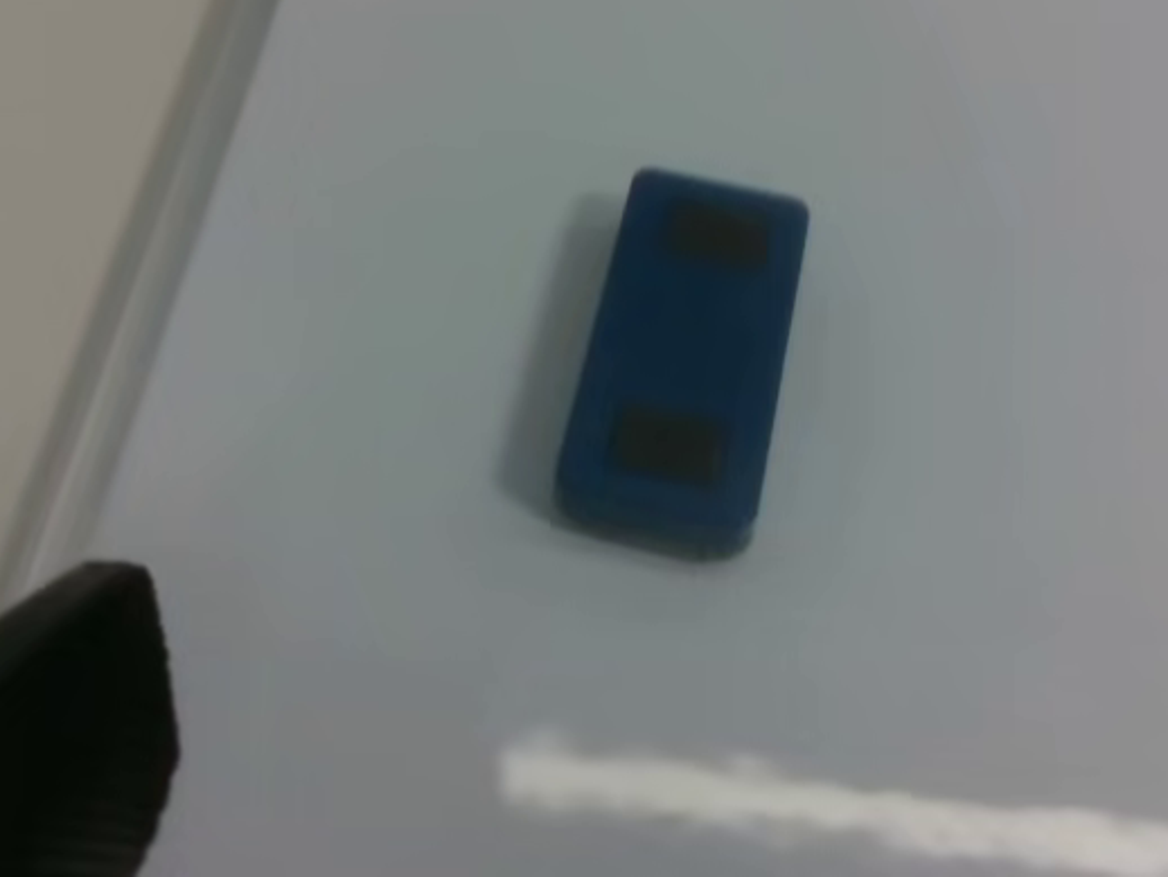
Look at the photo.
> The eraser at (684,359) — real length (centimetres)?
It measures roughly 11 centimetres.
